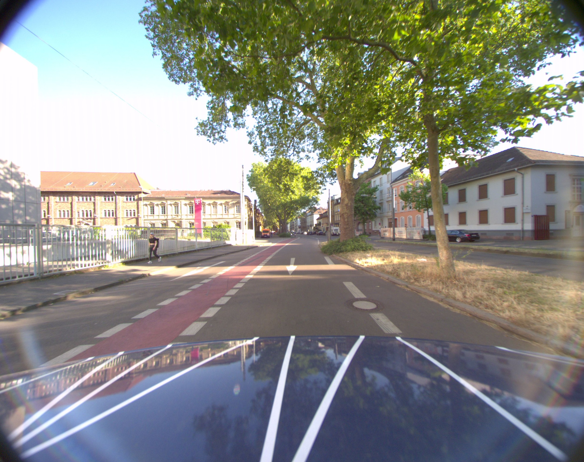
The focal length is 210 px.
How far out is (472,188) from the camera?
90.5 ft

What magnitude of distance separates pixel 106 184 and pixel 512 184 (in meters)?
73.1

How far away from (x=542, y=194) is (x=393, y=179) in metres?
25.3

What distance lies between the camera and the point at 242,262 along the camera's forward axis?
11840mm

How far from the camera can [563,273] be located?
24.1ft

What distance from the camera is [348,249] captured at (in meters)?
12.1

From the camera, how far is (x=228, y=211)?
5686 cm

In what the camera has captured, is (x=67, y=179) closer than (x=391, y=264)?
No

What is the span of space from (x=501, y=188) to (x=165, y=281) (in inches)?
1353

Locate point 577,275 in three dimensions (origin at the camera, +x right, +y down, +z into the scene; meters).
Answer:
(9.89, 1.45, 7.13)

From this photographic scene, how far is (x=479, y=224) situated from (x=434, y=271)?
94.5ft

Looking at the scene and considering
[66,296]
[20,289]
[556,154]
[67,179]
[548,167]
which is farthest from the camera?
[67,179]

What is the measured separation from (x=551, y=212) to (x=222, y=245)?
35.1 m

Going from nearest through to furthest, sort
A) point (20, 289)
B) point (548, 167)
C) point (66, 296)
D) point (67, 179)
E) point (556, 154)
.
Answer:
1. point (66, 296)
2. point (20, 289)
3. point (548, 167)
4. point (556, 154)
5. point (67, 179)

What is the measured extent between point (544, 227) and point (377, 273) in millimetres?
27765

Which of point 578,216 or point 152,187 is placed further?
point 152,187

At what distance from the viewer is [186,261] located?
1277 centimetres

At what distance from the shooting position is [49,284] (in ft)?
23.3

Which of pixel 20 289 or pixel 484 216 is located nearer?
pixel 20 289

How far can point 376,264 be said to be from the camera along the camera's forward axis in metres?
8.35

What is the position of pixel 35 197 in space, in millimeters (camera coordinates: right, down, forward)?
(-30579, -4282, 24320)

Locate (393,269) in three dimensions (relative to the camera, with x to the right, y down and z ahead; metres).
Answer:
(3.56, 1.27, 7.27)

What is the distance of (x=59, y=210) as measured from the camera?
4592cm
